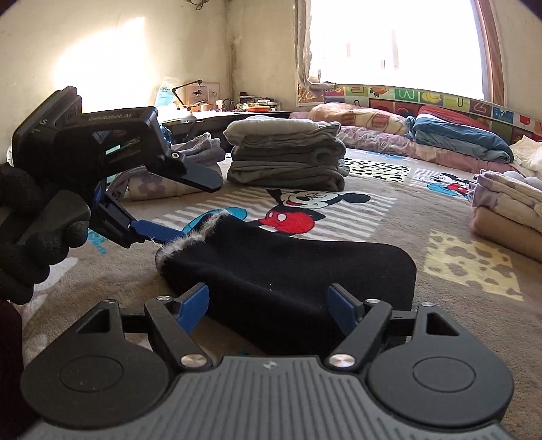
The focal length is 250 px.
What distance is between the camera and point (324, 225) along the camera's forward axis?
0.34 meters

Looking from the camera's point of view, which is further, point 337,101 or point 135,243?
point 337,101

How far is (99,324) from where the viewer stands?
7.3 cm

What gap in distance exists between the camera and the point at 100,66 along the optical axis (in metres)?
1.13

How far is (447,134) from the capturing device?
2.962 ft

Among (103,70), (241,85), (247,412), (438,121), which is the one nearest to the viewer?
(247,412)

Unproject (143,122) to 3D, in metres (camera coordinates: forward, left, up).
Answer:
(0.115, 0.067, 0.057)

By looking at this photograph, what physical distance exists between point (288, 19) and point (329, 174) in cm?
185.9

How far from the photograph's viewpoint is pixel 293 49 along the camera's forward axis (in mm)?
1613

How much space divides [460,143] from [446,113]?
1.224 ft

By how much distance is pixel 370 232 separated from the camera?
1.045ft

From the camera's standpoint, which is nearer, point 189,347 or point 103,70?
point 189,347

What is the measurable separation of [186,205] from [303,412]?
1.413 feet

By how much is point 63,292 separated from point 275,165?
0.44m

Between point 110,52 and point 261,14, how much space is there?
4.243 feet

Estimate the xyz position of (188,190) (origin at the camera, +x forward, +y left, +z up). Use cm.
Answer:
(50.7, 16.6, 7.9)

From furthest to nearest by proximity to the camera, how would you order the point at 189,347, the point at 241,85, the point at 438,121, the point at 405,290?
the point at 241,85 > the point at 438,121 > the point at 405,290 > the point at 189,347

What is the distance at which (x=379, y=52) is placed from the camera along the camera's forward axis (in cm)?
131.2

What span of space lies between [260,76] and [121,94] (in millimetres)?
1166

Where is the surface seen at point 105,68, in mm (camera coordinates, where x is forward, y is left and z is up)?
(1165, 1077, 1063)

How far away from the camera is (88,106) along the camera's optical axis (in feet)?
3.83

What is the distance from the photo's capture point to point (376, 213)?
0.38m

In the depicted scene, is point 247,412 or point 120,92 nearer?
point 247,412
